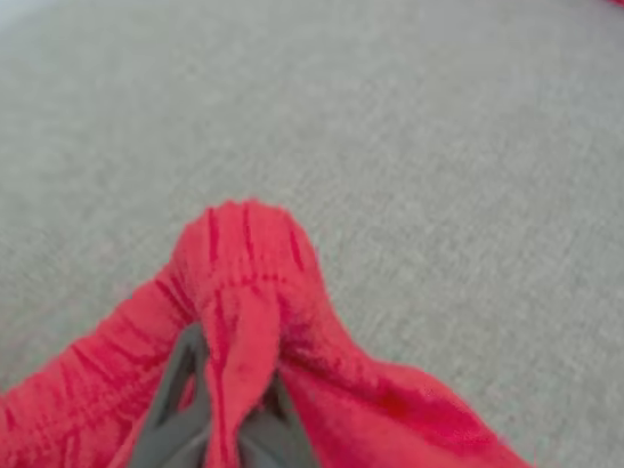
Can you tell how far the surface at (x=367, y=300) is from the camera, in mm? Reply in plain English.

Its depth is about 179 millimeters.

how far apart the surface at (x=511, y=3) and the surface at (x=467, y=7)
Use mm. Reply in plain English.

Roughly 23 millimeters.

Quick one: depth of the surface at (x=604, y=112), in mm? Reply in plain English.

255 millimeters from the camera.

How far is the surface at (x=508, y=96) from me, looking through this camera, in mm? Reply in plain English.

It's roughly 252 millimeters from the lens.

